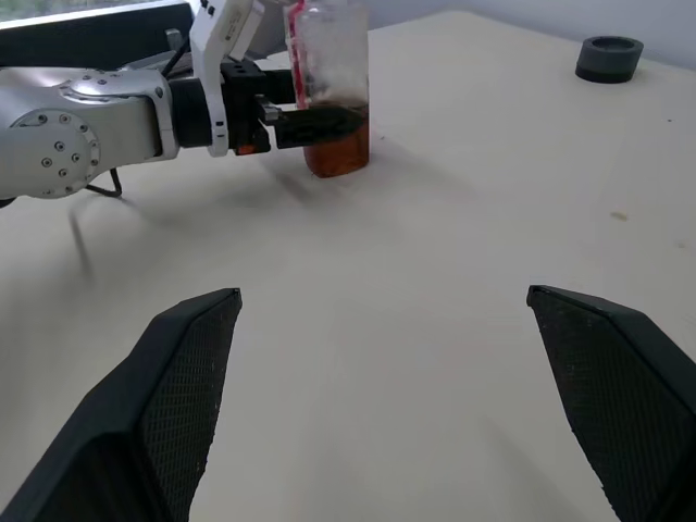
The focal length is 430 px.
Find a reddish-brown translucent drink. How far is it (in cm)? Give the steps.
Pixel: (339, 152)
Endpoints: (296, 89), (368, 88)
Size in pixels = √((368 − 296)² + (89 − 88)²) = 72 px
True size ≈ 5.9 cm
Depth = focal length × true size ÷ size in pixels = 430 × 5.9 ÷ 72 = 35.2 cm
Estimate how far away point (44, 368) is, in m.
0.269
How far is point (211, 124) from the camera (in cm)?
31.9
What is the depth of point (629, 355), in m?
0.068
